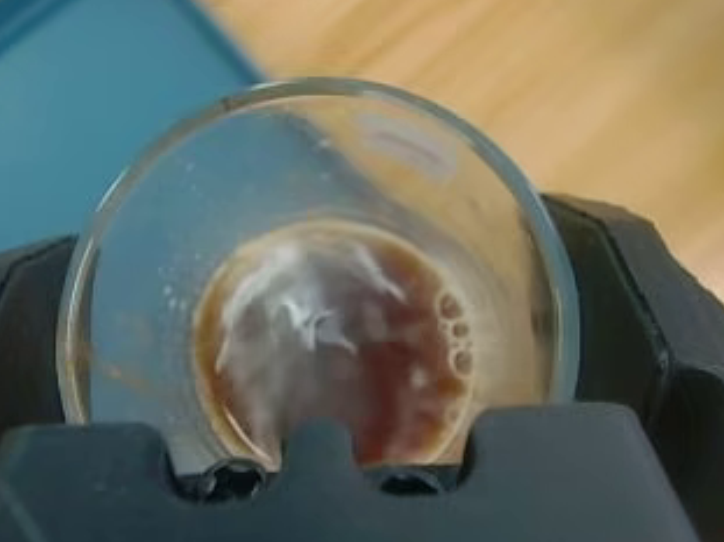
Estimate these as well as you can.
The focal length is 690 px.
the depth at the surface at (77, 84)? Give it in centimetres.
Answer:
approximately 27.6 cm
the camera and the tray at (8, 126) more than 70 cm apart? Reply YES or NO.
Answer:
NO
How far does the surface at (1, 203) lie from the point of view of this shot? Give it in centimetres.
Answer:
approximately 26.7 cm
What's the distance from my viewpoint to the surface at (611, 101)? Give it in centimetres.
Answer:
approximately 25.4 cm
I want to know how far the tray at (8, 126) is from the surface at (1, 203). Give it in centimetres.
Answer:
approximately 3.3 cm
